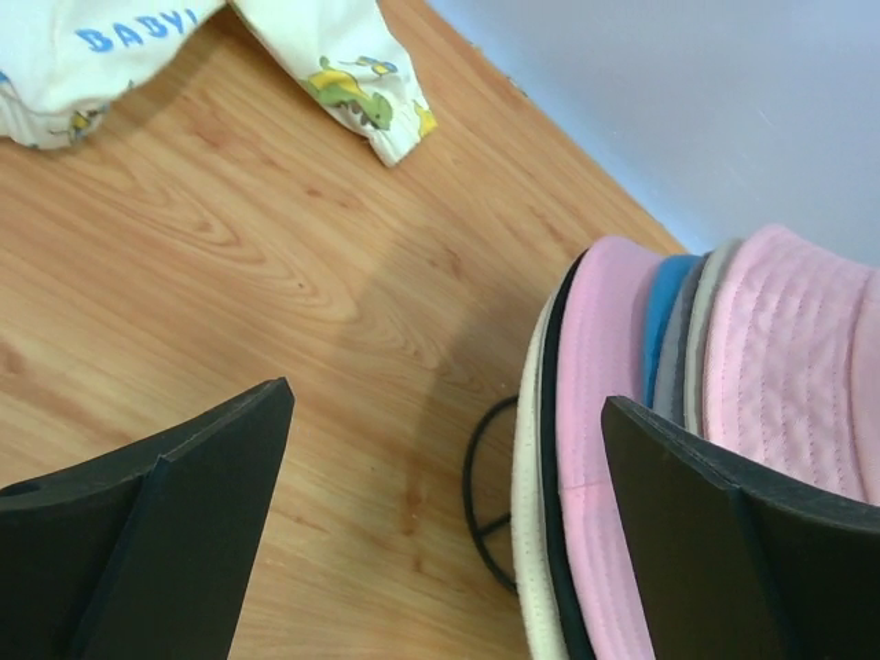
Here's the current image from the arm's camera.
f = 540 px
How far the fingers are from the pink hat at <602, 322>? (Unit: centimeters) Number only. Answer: 12.2
